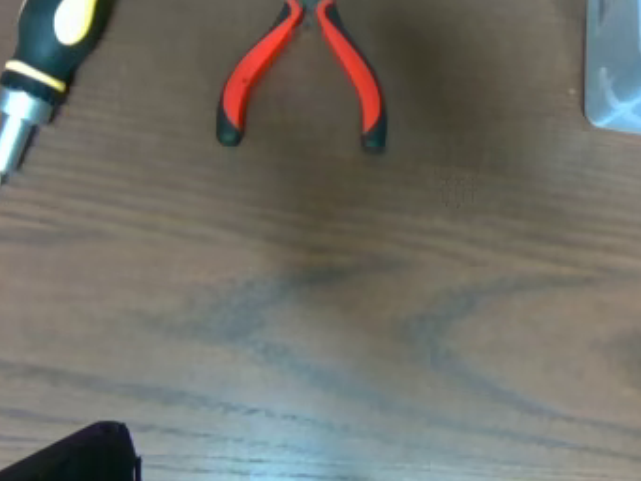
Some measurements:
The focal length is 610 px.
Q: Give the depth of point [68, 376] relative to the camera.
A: Maybe 30.1cm.
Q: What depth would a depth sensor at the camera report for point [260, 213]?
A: Its depth is about 30.7cm.
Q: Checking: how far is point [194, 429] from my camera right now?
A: Close to 29.4cm.
